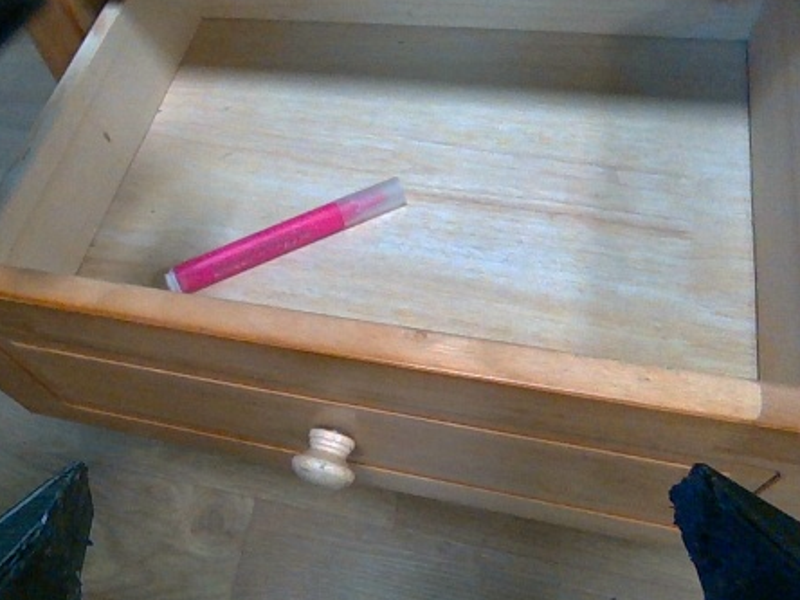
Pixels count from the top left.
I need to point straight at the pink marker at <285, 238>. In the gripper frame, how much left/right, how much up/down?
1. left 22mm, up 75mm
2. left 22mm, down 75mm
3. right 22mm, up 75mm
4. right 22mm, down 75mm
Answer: 2. left 22mm, down 75mm
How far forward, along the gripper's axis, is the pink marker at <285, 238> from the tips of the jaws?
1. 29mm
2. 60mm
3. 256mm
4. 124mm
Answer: 3. 256mm
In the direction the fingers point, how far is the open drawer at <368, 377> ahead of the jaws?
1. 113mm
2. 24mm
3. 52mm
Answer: 1. 113mm
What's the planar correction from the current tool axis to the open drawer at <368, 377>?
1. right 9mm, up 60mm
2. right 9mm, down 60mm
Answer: 2. right 9mm, down 60mm
